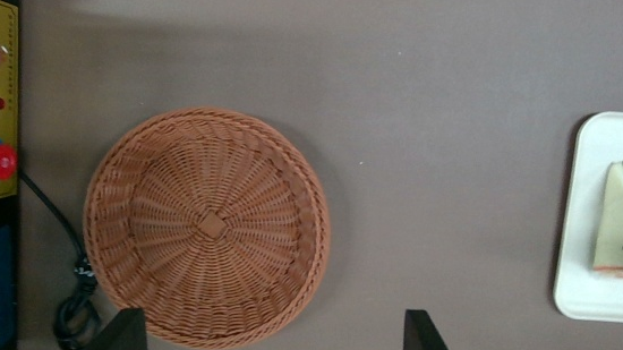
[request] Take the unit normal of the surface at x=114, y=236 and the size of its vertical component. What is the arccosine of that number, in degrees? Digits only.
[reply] 57
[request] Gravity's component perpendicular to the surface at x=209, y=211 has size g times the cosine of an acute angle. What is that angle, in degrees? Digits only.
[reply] 3
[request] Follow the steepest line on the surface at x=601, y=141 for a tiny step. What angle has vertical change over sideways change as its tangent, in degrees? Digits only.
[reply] 1
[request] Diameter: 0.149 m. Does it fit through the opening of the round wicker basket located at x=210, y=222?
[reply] yes
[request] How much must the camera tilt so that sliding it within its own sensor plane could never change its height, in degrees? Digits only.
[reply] 8
